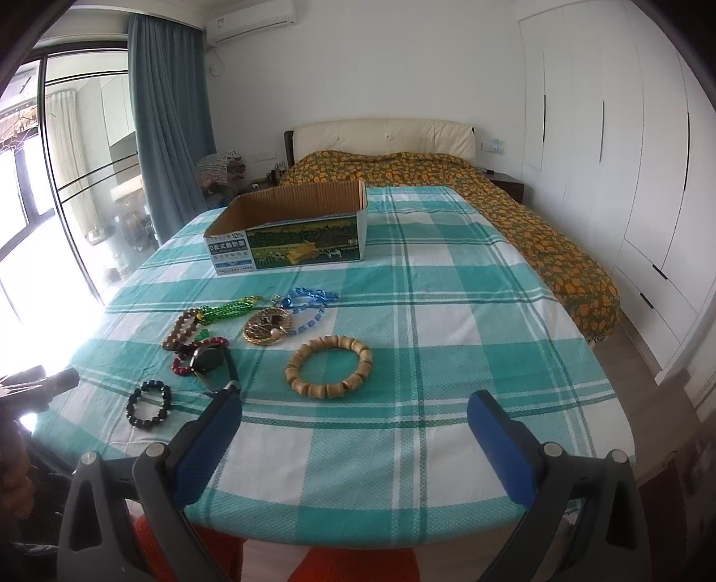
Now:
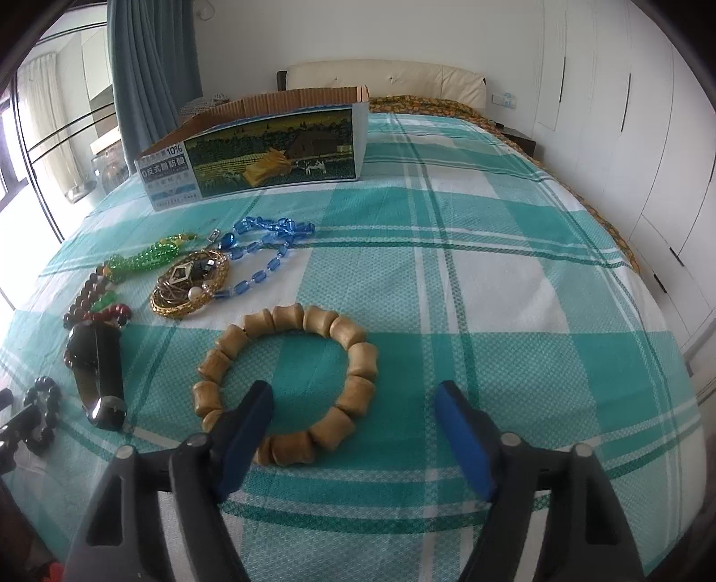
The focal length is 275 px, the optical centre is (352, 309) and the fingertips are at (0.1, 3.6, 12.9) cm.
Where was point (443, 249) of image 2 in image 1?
[410, 305]
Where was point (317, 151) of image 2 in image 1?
[335, 243]
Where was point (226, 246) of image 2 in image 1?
[286, 305]
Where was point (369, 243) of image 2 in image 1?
[369, 304]
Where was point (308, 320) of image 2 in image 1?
[341, 342]
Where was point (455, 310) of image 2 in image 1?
[412, 337]
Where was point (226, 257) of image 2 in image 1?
[290, 312]
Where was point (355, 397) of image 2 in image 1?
[363, 369]
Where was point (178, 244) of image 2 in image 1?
[253, 303]
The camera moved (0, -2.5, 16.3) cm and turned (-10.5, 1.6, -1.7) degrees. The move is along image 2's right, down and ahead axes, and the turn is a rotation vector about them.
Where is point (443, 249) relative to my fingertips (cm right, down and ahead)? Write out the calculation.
Match in image 1: (410, 305)
Lens distortion: too large to triangulate
Estimated depth ~ 18.9 cm
Right of the camera ~ 6.6 cm
Down from the camera ~ -4.4 cm
Offset = (right, down, depth) - fingertips = (6.6, -4.4, 18.9) - (0.1, 3.6, 12.9) = (6.5, -8.0, 6.0) cm
Between the fingers? no
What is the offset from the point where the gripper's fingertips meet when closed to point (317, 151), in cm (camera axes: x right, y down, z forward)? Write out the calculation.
Match in image 1: (335, 243)
Lens distortion: too large to triangulate
Estimated depth ~ 24.4 cm
Right of the camera ~ -3.6 cm
Down from the camera ~ -15.9 cm
Offset = (right, down, depth) - fingertips = (-3.6, -15.9, 24.4) - (0.1, 3.6, 12.9) = (-3.7, -19.5, 11.5) cm
Between the fingers? no
